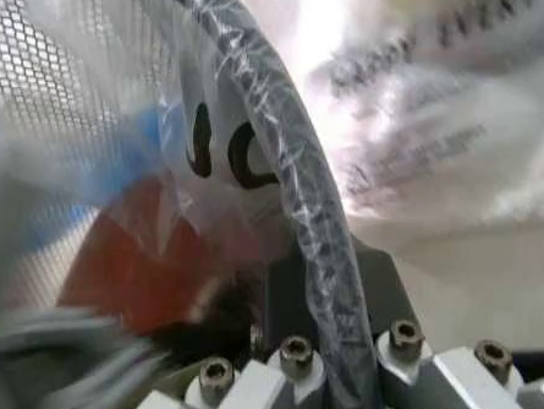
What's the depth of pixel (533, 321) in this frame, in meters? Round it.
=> 0.31
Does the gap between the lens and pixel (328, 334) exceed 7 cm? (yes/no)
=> yes
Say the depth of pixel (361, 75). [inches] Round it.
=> 12
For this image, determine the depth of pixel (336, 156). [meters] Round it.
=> 0.34
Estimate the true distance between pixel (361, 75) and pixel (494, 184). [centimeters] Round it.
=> 11
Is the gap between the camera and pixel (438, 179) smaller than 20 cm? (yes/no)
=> no
